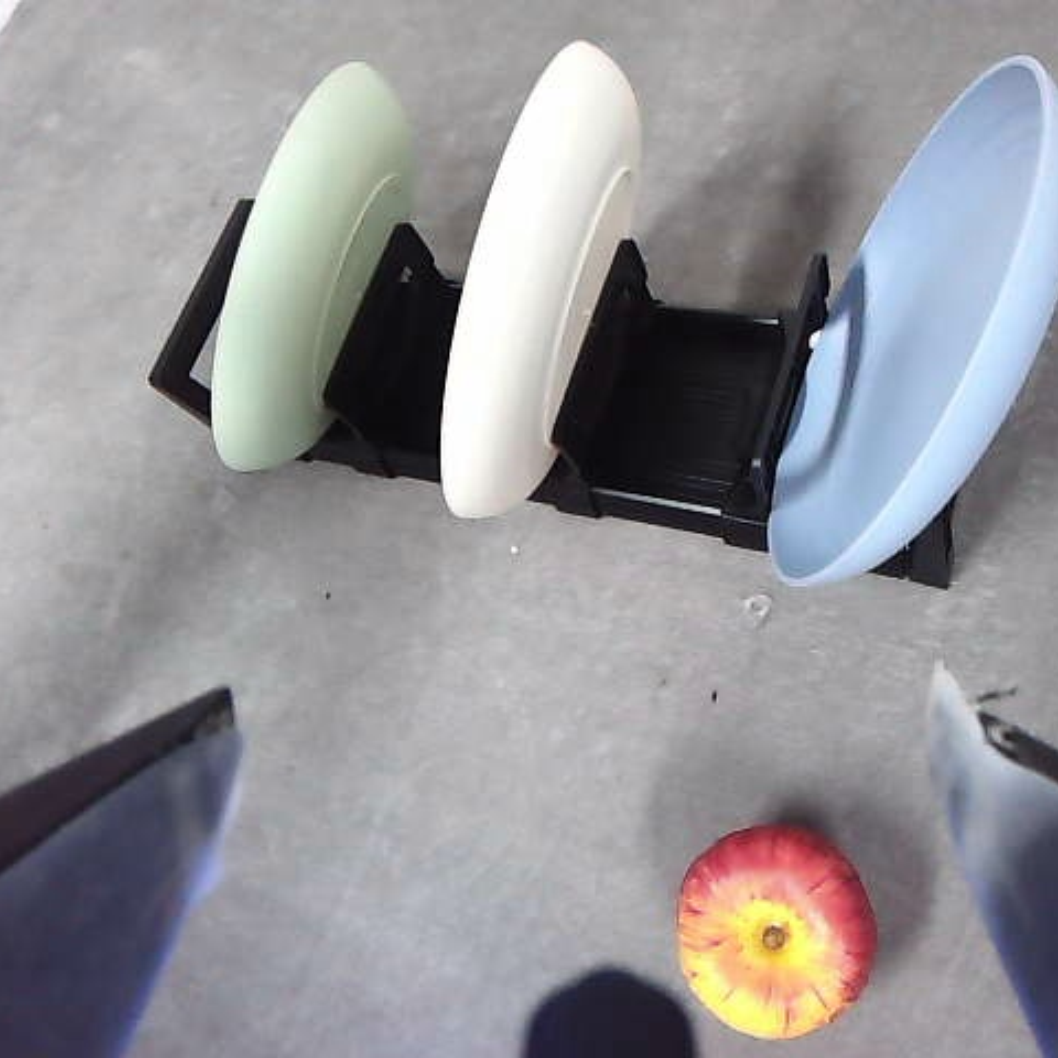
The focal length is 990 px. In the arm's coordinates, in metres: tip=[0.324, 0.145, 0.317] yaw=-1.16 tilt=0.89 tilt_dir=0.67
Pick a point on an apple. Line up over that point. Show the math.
Apple: at (776, 924)
Spot straight below the gripper: (800, 920)
Error right in the image: about -0.008 m
Error up in the image: about -0.001 m
Image right, in the arm's axes = (cos(yaw), sin(yaw)) = (cos(-1.16), sin(-1.16)) = (0.399, -0.917)
Image up, in the arm's axes = (-sin(yaw), cos(yaw)) = (0.917, 0.399)
Move = error right * image right + error up * image up = -0.008 * (0.399, -0.917) + (-0.001) * (0.917, 0.399) = (-0.004, 0.007) m
New position = tip + move = (0.324, 0.145) + (-0.004, 0.007) = (0.320, 0.152) m
Length of the move = sqrt((-0.004)^2 + 0.007^2) = 0.008 m
Lined up before moving (within 0.02 m)? 0.008 < 0.02, so yes
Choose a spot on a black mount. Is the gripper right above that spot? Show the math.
Black mount: at (677, 406)
Spot straight below the gripper: (800, 920)
Error right in the image: about -0.043 m
Error up in the image: about 0.241 m
Image right, in the arm's axes = (cos(yaw), sin(yaw)) = (cos(-1.16), sin(-1.16)) = (0.399, -0.917)
Image up, in the arm's axes = (-sin(yaw), cos(yaw)) = (0.917, 0.399)
Move = error right * image right + error up * image up = -0.043 * (0.399, -0.917) + 0.241 * (0.917, 0.399) = (0.204, 0.136) m
New position = tip + move = (0.324, 0.145) + (0.204, 0.136) = (0.528, 0.281) m
Length of the move = sqrt(0.204^2 + 0.136^2) = 0.245 m
Lined up (within 0.02 m)? 0.245 >= 0.02, so no
